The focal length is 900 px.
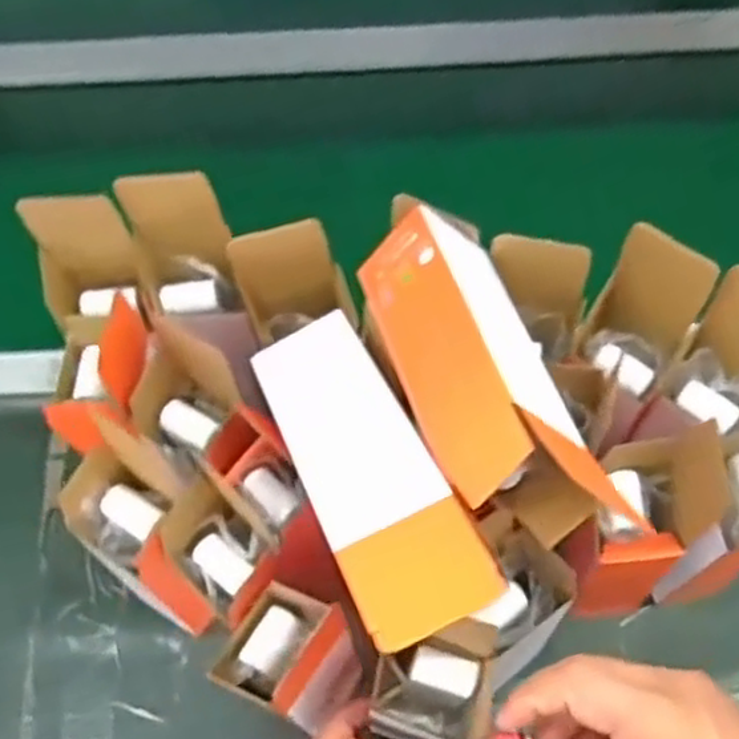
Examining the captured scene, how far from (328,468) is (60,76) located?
2.864 ft

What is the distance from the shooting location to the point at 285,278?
1.986ft

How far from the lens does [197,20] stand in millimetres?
1766

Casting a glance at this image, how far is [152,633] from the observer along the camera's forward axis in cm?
70.7

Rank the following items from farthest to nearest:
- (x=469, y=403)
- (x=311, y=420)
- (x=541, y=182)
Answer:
(x=541, y=182), (x=311, y=420), (x=469, y=403)

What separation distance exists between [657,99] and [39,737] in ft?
3.16

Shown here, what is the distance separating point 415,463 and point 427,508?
0.112 ft

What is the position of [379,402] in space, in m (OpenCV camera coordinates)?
(0.006, 0.019, 0.494)

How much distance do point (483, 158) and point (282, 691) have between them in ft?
2.99

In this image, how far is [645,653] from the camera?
667mm

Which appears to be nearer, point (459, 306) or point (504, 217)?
point (459, 306)

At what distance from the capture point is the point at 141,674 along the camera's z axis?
696 millimetres

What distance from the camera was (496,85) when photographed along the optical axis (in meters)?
1.20

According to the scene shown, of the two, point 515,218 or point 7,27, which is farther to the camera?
point 7,27

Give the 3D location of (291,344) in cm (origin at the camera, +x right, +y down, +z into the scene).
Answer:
(-4.6, -1.3, 54.9)

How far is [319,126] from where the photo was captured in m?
1.26

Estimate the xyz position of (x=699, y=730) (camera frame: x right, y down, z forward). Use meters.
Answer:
(0.133, 0.145, 0.340)

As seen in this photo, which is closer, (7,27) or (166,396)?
(166,396)

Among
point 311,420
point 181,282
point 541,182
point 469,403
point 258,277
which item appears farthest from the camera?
point 541,182

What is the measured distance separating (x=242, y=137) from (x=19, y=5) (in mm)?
638

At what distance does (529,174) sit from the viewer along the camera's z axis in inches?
48.88

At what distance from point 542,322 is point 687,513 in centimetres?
15.4

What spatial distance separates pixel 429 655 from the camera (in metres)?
0.51
